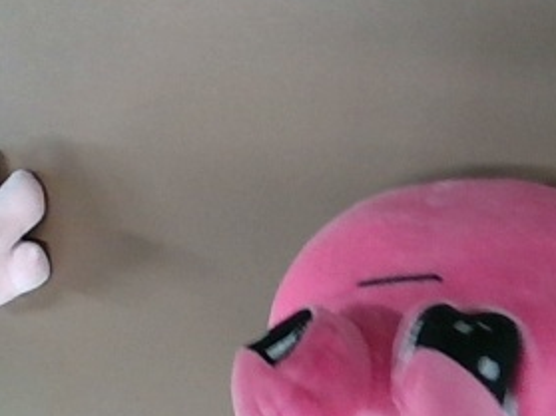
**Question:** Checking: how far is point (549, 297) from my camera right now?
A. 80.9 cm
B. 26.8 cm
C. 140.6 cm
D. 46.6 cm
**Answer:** B

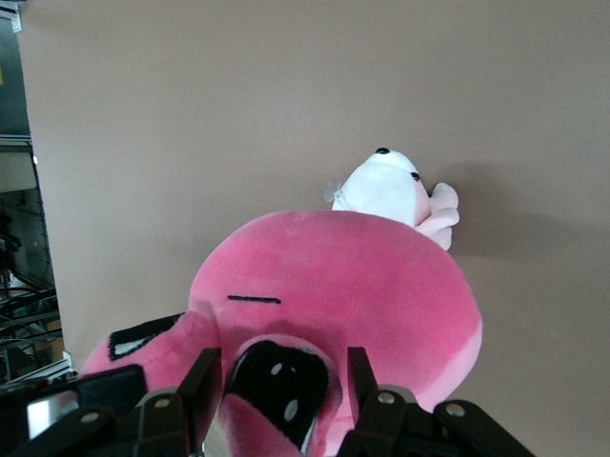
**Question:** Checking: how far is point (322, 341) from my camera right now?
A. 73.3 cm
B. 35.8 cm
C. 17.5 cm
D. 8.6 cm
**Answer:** C

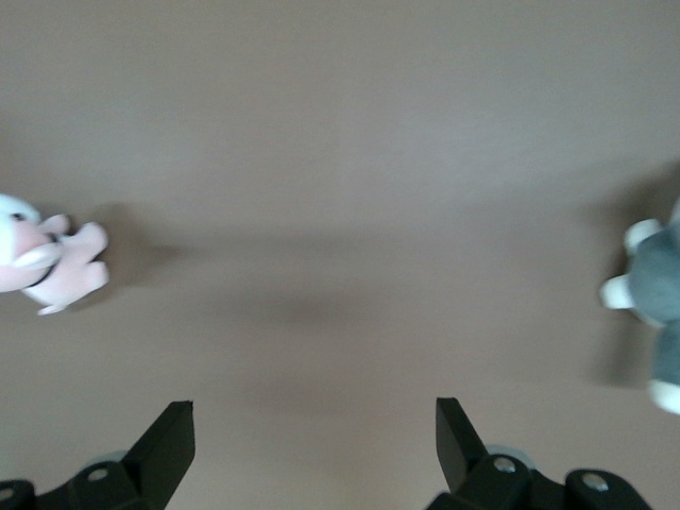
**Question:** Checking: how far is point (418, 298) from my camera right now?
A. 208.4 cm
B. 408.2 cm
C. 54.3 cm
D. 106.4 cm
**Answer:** C

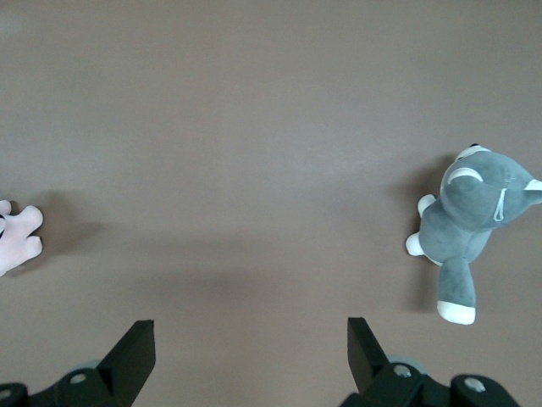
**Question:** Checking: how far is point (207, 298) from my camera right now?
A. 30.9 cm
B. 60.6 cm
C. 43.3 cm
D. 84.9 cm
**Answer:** B

